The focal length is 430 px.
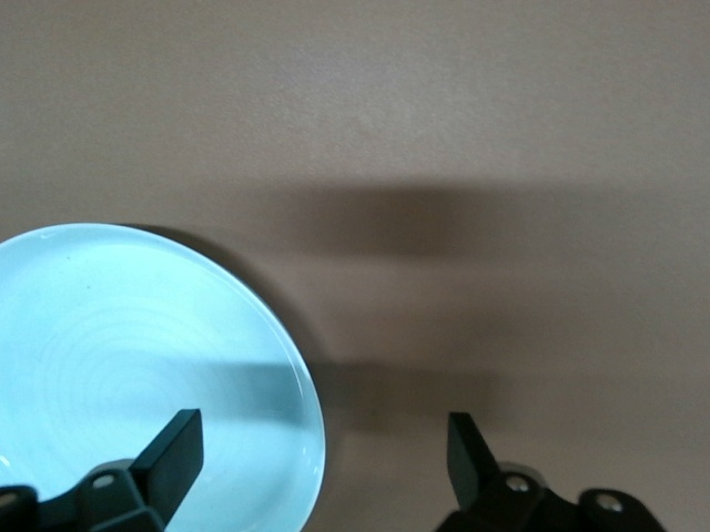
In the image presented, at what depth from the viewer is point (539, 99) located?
0.16 metres

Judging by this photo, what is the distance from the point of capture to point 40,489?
0.717ft

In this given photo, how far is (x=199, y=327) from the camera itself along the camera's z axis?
7.49 inches

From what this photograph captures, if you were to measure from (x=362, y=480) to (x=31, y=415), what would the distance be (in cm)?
16.6

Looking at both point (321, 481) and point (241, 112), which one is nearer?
point (241, 112)

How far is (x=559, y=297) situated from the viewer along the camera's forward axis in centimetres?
17.4

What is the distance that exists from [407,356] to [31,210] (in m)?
0.18

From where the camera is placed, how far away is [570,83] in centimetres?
15.6

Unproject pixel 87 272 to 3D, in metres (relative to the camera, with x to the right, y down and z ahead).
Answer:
(-0.120, 0.002, 0.189)

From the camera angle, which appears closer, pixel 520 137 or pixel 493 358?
pixel 520 137

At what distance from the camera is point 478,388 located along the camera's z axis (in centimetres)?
18.7

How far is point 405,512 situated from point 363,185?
156mm

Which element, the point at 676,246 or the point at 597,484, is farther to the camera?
the point at 597,484

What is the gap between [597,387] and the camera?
7.13 inches

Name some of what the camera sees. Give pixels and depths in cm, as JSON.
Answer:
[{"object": "plate", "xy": [122, 366], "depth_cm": 19.9}]

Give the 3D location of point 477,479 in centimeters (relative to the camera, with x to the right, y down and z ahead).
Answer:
(3.2, 5.7, 11.4)

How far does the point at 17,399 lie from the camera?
0.684 ft

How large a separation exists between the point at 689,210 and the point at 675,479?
0.12 metres
